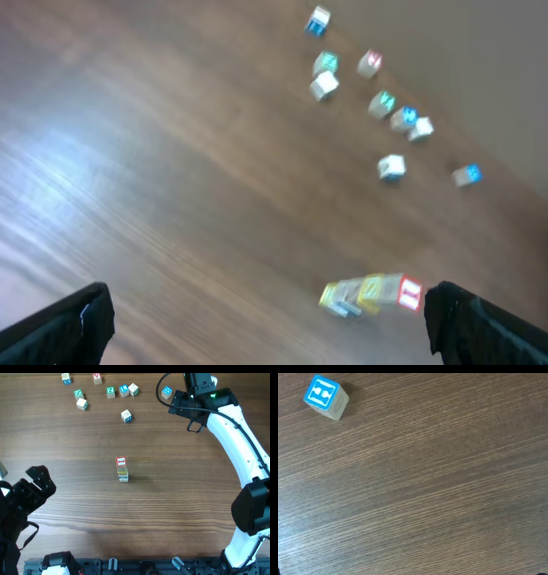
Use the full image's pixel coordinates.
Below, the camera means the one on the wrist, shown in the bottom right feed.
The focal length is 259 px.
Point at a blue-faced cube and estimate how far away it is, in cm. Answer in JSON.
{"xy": [324, 396], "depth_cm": 26.0}
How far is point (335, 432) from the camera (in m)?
0.29
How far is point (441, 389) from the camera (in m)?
0.28
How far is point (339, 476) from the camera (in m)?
0.28
